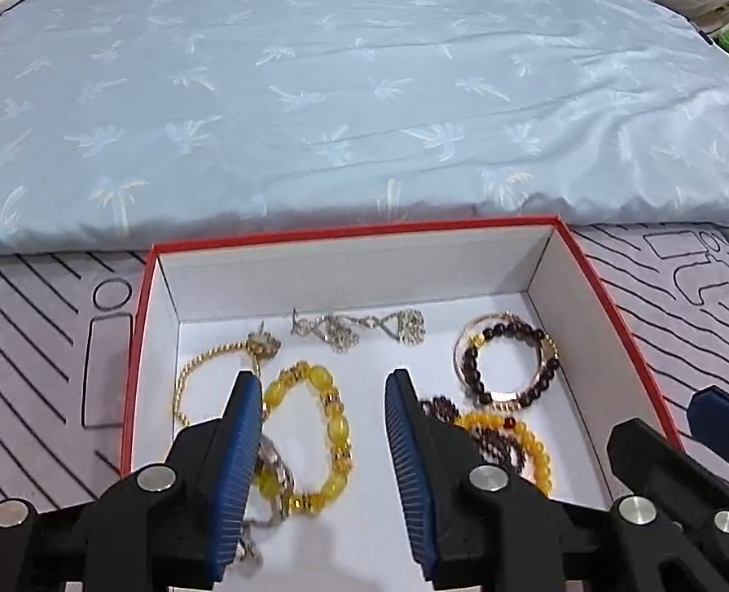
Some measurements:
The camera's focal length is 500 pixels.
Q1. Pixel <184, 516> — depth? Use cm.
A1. 7.2

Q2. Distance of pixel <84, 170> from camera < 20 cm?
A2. no

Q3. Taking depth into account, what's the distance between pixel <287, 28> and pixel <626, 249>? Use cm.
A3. 40.6

